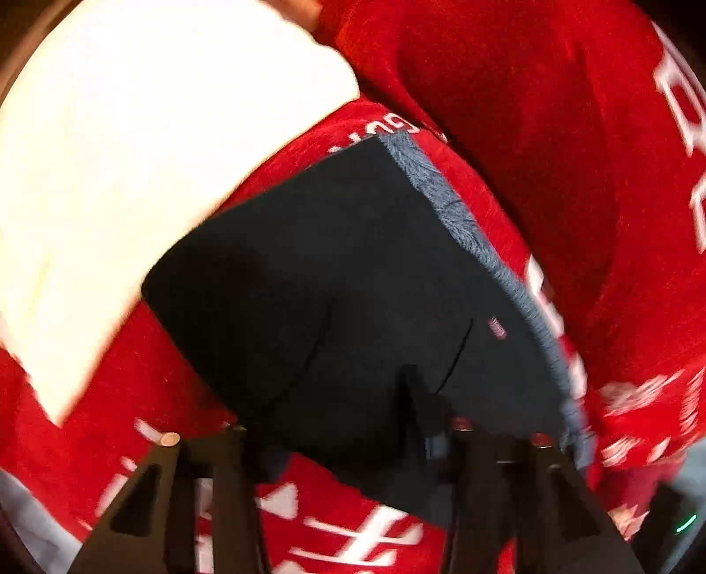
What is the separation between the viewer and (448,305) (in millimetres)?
150

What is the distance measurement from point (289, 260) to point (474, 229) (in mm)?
123

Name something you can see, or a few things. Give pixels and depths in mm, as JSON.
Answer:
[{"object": "small pink label", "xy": [497, 327], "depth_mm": 165}]

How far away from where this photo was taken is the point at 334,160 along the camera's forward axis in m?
0.14

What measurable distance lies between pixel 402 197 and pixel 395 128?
3.37 inches

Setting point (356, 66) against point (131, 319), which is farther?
point (356, 66)

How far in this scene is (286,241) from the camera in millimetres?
119

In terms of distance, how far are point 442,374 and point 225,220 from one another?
13.5 cm

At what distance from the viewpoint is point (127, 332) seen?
9.4 centimetres

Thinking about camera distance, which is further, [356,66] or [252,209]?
[356,66]

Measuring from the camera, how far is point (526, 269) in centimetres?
23.3

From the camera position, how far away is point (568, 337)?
283mm

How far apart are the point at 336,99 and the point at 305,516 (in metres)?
0.28

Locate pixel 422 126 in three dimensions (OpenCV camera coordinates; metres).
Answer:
(0.058, -0.150, 0.195)

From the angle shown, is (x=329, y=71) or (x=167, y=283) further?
(x=329, y=71)

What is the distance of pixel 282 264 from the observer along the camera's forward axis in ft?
0.38

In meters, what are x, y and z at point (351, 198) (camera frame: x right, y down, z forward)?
(-0.002, -0.054, 0.136)

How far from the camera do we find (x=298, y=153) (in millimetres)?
145
